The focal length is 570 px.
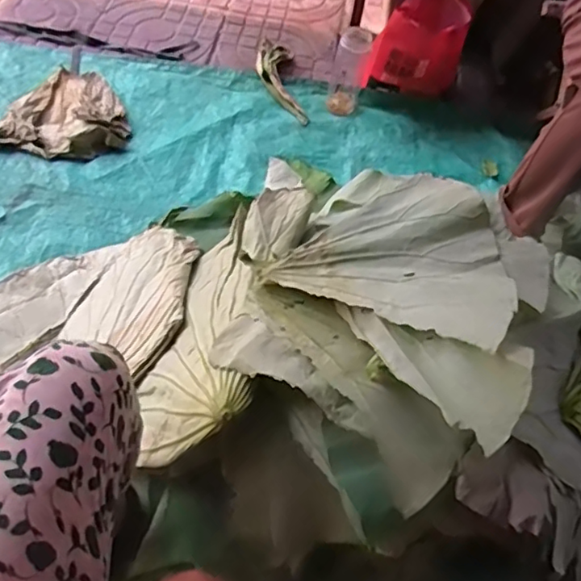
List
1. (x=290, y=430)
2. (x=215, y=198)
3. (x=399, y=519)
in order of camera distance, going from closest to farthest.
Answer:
(x=399, y=519) < (x=290, y=430) < (x=215, y=198)

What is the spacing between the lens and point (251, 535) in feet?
2.148

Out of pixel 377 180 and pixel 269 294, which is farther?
pixel 377 180

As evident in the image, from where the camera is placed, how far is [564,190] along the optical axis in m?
0.860

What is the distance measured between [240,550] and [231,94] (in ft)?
3.050

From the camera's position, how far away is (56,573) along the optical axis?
0.396 metres

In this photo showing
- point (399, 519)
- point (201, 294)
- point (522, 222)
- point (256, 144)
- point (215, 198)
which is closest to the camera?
point (399, 519)

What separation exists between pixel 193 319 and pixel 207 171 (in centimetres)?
48.8

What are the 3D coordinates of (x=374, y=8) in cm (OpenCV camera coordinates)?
(21.6, -72.9, 148.8)

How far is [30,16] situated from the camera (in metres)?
1.329

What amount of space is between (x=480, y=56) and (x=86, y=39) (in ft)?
3.069

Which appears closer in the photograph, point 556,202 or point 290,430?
point 290,430

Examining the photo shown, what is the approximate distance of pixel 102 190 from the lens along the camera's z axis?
41.37 inches

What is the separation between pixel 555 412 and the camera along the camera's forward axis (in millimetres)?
614

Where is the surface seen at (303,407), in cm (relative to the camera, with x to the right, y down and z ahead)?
(1.3, 12.2, 59.7)

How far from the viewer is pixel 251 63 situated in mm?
1313

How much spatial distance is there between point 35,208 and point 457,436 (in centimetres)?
82.0

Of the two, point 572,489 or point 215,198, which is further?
point 215,198

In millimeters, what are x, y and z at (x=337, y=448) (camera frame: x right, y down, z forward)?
(47, 156, 563)

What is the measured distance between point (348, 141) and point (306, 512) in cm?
79.2

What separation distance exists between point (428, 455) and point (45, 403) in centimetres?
34.1

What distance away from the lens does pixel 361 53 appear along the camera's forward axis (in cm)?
119.1

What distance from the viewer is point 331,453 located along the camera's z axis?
1.854 feet
